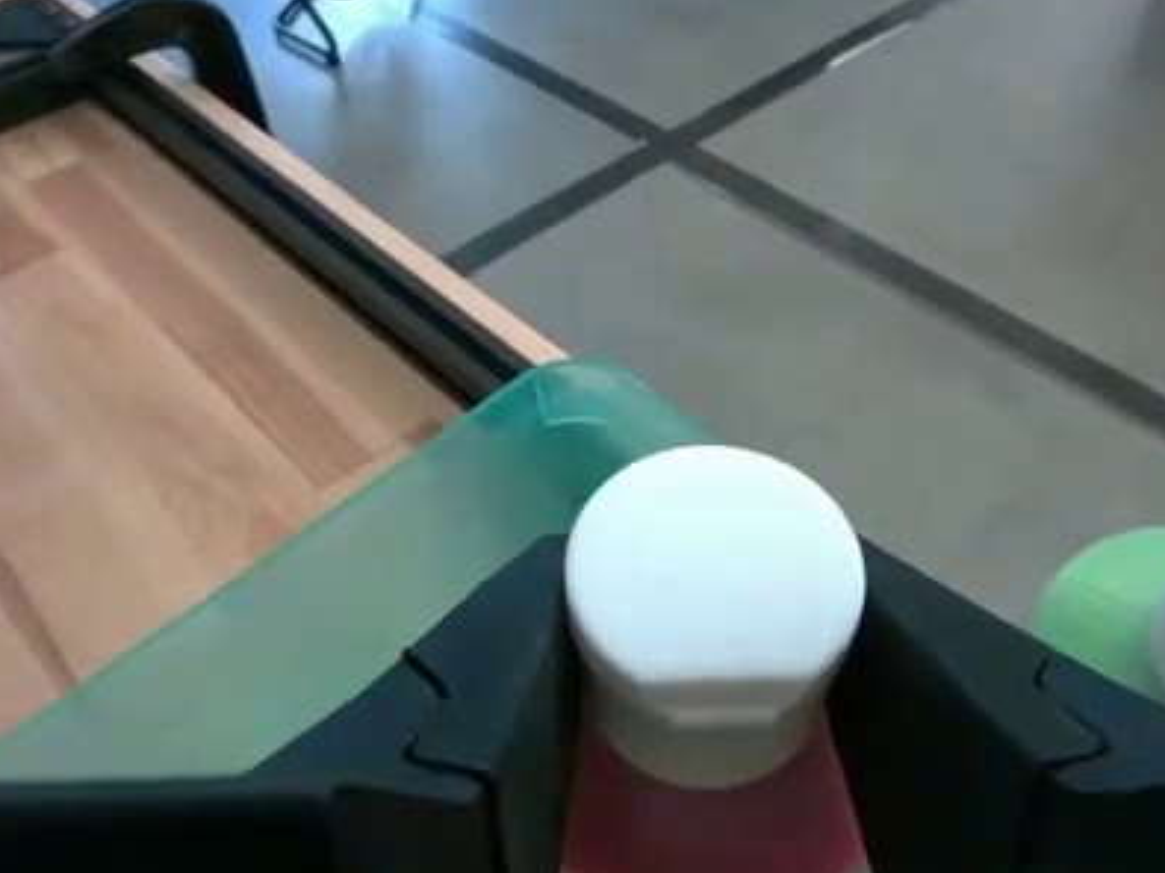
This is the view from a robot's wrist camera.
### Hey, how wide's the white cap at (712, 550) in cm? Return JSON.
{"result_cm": 2.5}

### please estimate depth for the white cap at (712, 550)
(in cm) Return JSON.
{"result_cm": 8.8}

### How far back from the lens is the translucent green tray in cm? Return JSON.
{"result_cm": 21.0}

